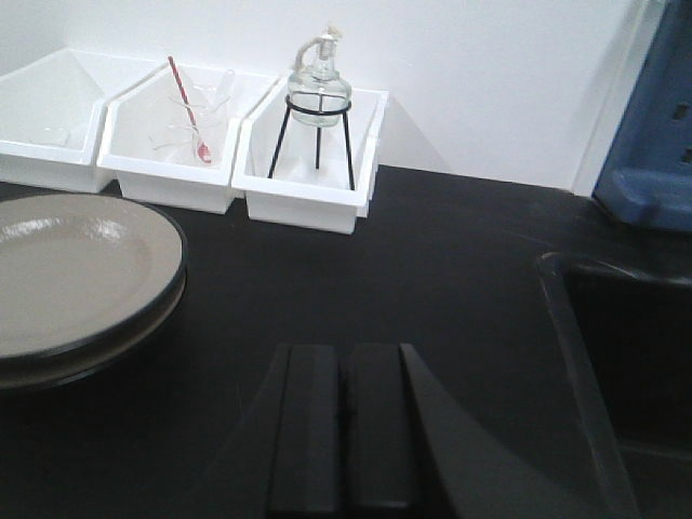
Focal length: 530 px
<question>Of the two, the surface at (x=81, y=221) and the surface at (x=315, y=56), which is closest to the camera?</question>
<answer>the surface at (x=81, y=221)</answer>
<question>Of the two, the surface at (x=300, y=96) and the surface at (x=436, y=72), which is closest to the camera?</question>
<answer>the surface at (x=300, y=96)</answer>
<question>Of the two, the surface at (x=489, y=357) and the surface at (x=268, y=118), which is closest to the camera?</question>
<answer>the surface at (x=489, y=357)</answer>
<question>So how far is the surface at (x=300, y=96) from the surface at (x=315, y=56)?</question>
<answer>50mm</answer>
